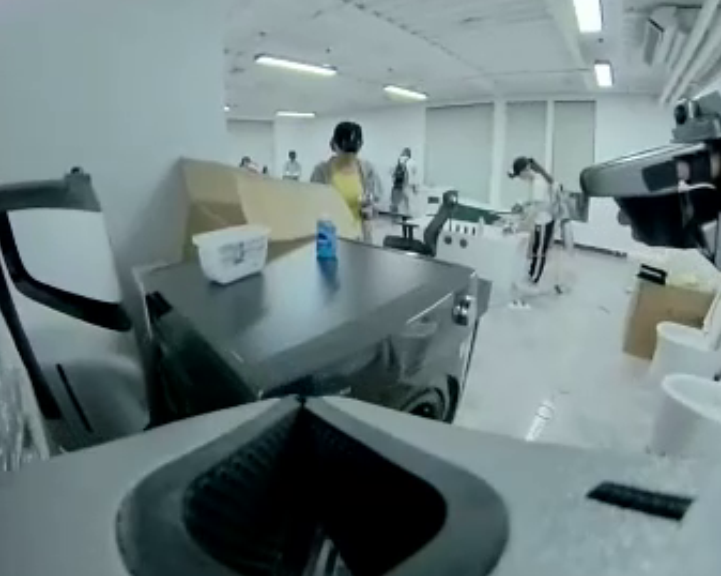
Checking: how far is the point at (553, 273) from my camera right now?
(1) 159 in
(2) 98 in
1
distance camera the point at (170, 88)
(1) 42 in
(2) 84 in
1
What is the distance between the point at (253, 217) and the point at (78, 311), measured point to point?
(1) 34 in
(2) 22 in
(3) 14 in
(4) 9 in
2
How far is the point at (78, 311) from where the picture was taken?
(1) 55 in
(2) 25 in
2
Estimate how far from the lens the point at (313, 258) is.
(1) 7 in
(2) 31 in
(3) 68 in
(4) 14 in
2
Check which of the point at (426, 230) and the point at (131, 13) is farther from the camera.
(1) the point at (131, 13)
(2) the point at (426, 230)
2
